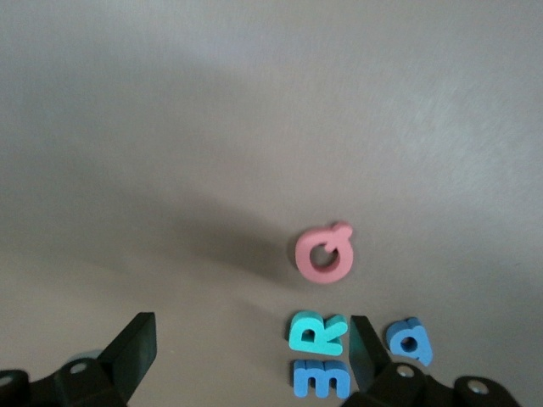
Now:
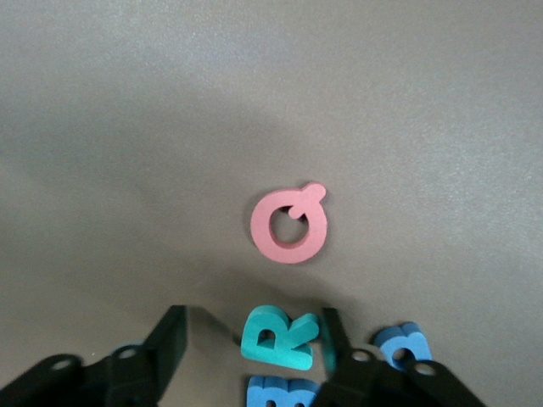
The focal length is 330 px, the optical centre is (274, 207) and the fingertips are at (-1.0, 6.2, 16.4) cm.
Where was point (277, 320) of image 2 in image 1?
[316, 322]
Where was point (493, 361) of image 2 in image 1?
[473, 340]
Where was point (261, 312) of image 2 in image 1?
[304, 317]
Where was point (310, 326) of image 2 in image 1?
[340, 325]
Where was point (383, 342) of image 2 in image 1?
[394, 334]
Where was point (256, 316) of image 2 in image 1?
[300, 320]
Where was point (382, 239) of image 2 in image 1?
[394, 260]
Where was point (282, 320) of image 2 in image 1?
[319, 322]
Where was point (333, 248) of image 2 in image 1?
[356, 268]
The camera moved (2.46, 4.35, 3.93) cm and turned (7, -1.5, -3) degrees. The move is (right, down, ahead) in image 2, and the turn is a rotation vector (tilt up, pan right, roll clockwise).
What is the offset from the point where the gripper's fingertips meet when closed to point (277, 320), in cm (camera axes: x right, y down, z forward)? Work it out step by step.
Match in image 1: (316, 322)
Lens distortion: small
Corrected for the turn = (316, 322) rotated by (-7, 1.5, 3) degrees = (320, 372)
Parallax in y = 372 - 320 = 52 px
Pixels from centre = 372 - 207 = 165 px
Depth = (focal length * move down - pixels from centre * move ahead) / parallax = (330 * 4.35 - 165 * 3.93) / 52 = (1435.5 - 648.45) / 52 = 787.05 / 52 = 15.1 cm
Right of the camera = (x - centre x) * depth / focal length = (277 - 274) * 15.1 / 330 = 0.1 cm
Down from the camera = (y - centre y) * depth / focal length = (320 - 207) * 15.1 / 330 = 5.2 cm
From the fingertips = (right, down, depth) - fingertips = (0.1, 5.2, 15.1) - (-1.0, 6.2, 16.4) = (1.1, -1.0, -1.3) cm
Would closing now pinch that exact spot? maybe
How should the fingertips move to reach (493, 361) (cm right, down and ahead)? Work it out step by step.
Match in image 1: (473, 340)
Lens distortion: small
Corrected for the turn = (473, 340) rotated by (-7, 1.5, 3) degrees = (489, 404)
Parallax in y = 404 - 361 = 43 px
Pixels from centre = 404 - 207 = 197 px
Depth = (focal length * move down - pixels from centre * move ahead) / parallax = (330 * 4.35 - 197 * 3.93) / 43 = (1435.5 - 774.21) / 43 = 661.29 / 43 = 15.4 cm
Right of the camera ~ 10.3 cm
Down from the camera ~ 7.4 cm
From the fingertips = (right, down, depth) - fingertips = (10.3, 7.4, 15.4) - (-1.0, 6.2, 16.4) = (11.3, 1.2, -1.0) cm
Would closing now pinch that exact spot? no
